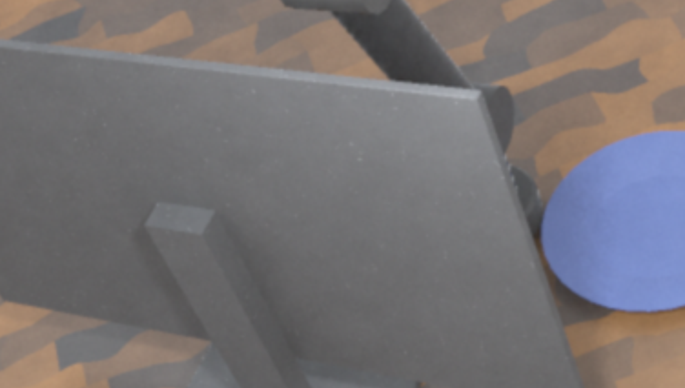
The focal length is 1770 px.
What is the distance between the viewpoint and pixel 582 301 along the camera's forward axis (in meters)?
1.59

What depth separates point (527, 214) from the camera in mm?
1636

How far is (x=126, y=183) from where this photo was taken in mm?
1429

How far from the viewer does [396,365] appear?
1.48 metres

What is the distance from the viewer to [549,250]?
162.1 centimetres

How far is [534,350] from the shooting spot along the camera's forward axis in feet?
4.50

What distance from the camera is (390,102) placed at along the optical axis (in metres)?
1.20

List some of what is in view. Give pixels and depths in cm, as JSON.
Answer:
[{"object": "plate", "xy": [658, 221], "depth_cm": 162.0}, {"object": "monitor", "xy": [235, 230], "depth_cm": 141.7}]

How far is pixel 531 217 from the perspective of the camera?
1641 millimetres
